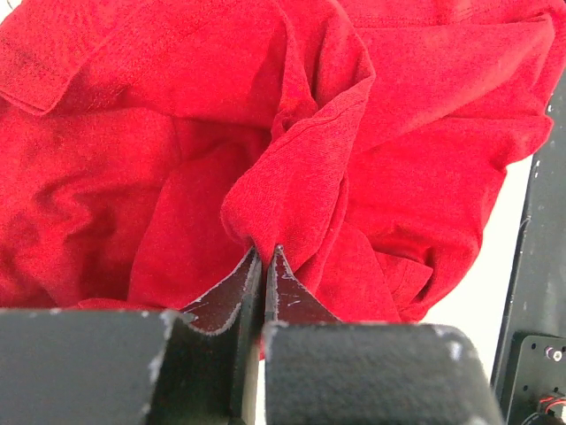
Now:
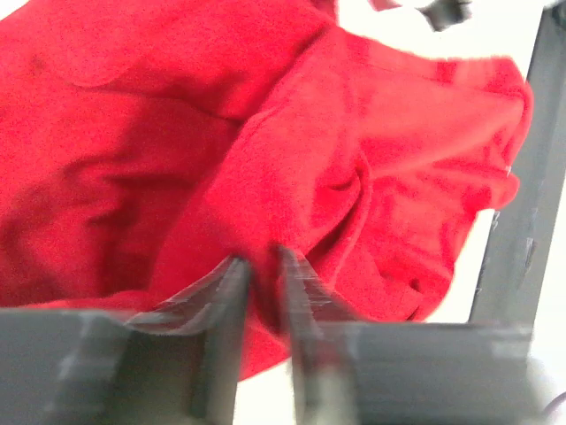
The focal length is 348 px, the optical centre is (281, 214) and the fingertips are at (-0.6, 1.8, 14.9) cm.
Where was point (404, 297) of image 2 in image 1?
[409, 274]
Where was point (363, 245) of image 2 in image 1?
[354, 224]
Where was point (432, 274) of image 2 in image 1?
[451, 244]
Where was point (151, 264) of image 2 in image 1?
[130, 270]
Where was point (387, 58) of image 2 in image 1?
[364, 13]
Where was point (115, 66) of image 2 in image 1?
[54, 90]
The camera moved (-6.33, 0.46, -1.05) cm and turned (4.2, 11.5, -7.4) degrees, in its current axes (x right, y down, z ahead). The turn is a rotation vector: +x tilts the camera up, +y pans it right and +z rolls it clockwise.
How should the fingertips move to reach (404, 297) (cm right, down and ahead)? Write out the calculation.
In image 1: (409, 274)
Lens distortion: small
Corrected for the turn = (409, 274) rotated by (-4.2, -11.5, 7.4) degrees = (326, 308)
Parallax in x = 326 − 404 = -78 px
Pixels from centre = 326 − 281 = 45 px
Depth = (focal length × move right − pixels from centre × move ahead) / parallax = (348 × (-6.33) − 45 × (-1.05)) / (-78) = (-2202.84 − (-47.25)) / (-78) = -2155.59 / (-78) = 27.6 cm
Right of the camera = (x − centre x) × depth / focal length = (404 − 281) × 27.6 / 348 = 9.8 cm
Down from the camera = (y − centre y) × depth / focal length = (297 − 214) × 27.6 / 348 = 6.6 cm
From the fingertips = (right, down, depth) − fingertips = (9.8, 6.6, 27.6) − (-0.6, 1.8, 14.9) = (10.4, 4.8, 12.7) cm
Would the fingertips close on that exact spot? no
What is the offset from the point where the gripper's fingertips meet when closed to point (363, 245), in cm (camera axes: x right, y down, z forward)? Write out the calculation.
In image 1: (354, 224)
Lens distortion: small
Corrected for the turn = (354, 224) rotated by (-4.2, -11.5, 7.4) degrees = (280, 254)
Parallax in x = 280 − 363 = -83 px
Pixels from centre = 280 − 281 = -1 px
Depth = (focal length × move right − pixels from centre × move ahead) / parallax = (348 × (-6.33) − (-1) × (-1.05)) / (-83) = (-2202.84 − 1.05) / (-83) = -2203.89 / (-83) = 26.6 cm
Right of the camera = (x − centre x) × depth / focal length = (363 − 281) × 26.6 / 348 = 6.3 cm
Down from the camera = (y − centre y) × depth / focal length = (245 − 214) × 26.6 / 348 = 2.4 cm
From the fingertips = (right, down, depth) − fingertips = (6.3, 2.4, 26.6) − (-0.6, 1.8, 14.9) = (6.9, 0.6, 11.7) cm
Would the fingertips close on that exact spot? no
